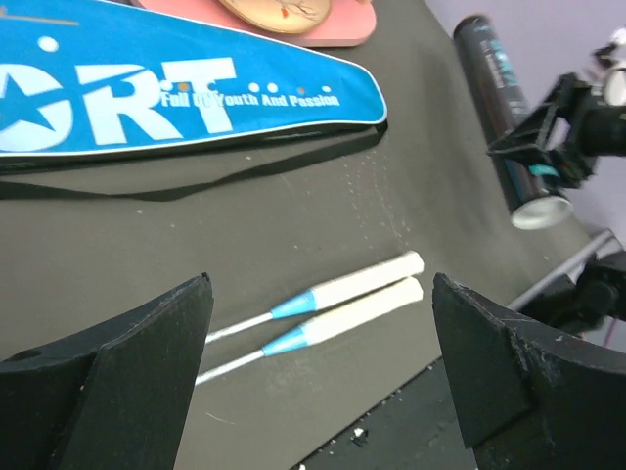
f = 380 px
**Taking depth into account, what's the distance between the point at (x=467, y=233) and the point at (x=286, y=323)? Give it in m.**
0.322

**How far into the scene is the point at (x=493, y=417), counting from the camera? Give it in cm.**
9.5

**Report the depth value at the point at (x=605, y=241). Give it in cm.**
71.1

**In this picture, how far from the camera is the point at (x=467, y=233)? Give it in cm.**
56.8

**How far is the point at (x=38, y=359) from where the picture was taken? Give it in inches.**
2.8

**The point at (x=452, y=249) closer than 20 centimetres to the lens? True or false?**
False.

